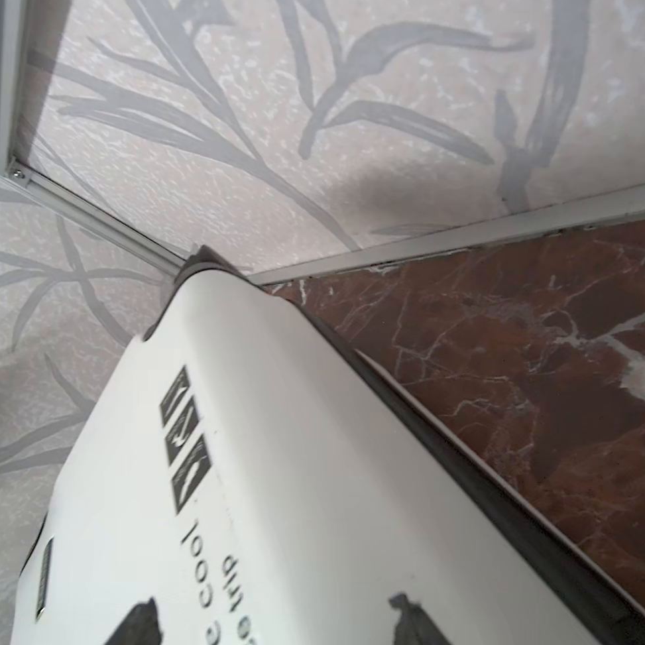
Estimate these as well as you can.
Query: Distance from the jaw tips to the small white hard-shell suitcase at (295, 586) along the approach axis? Use a full sentence.
Result: To be level with the small white hard-shell suitcase at (295, 586), the gripper must still advance 2.3 centimeters.
Query: How far left/right must the TCP travel to sit in line with the small white hard-shell suitcase at (295, 586)? Use a full sentence.
Result: The arm's lateral step to align the jaws with the small white hard-shell suitcase at (295, 586) is 0.9 centimeters to the right.
